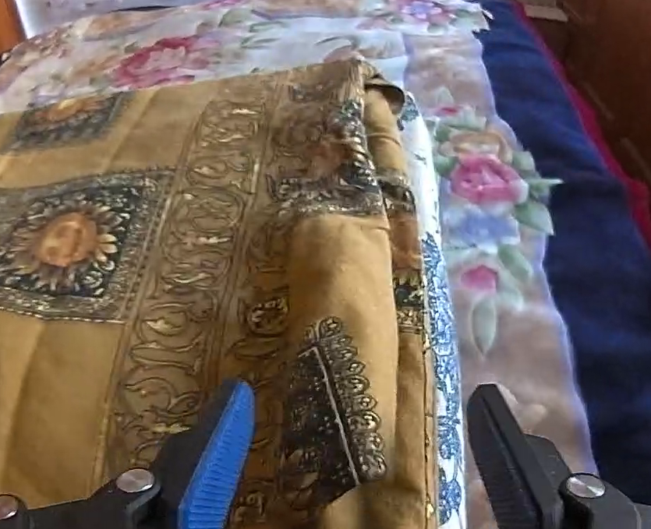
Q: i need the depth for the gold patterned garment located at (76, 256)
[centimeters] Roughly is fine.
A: The camera is separated from the gold patterned garment located at (76, 256) by 20 centimeters.
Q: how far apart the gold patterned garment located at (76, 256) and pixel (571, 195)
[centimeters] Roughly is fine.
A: As the crow flies, the gold patterned garment located at (76, 256) to pixel (571, 195) is 61 centimeters.
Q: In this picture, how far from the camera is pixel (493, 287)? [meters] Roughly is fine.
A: Pixel (493, 287) sits 0.51 meters from the camera.
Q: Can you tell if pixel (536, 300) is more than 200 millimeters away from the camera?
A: Yes
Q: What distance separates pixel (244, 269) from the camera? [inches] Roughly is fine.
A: In this image, the depth of pixel (244, 269) is roughly 7 inches.
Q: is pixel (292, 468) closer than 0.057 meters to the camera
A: No
